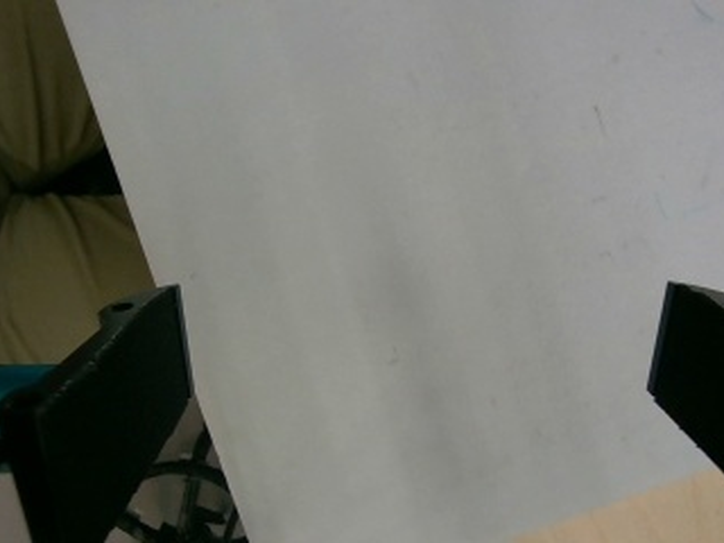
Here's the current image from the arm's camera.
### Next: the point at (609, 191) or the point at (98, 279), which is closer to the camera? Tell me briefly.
The point at (609, 191).

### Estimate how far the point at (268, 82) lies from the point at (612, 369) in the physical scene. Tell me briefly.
It comes to 8.8in.

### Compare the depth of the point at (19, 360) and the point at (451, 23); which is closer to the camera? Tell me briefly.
It looks like the point at (451, 23) is nearer.

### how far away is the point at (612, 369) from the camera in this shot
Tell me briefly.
Looks like 9.5in.

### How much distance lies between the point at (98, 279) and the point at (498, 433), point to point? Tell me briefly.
Best guess: 12.3in.

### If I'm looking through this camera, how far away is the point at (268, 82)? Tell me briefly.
Roughly 9.7in.

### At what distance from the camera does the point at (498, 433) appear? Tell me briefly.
9.6in from the camera.

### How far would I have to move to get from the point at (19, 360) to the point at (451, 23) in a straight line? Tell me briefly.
I'd say 14.8in.

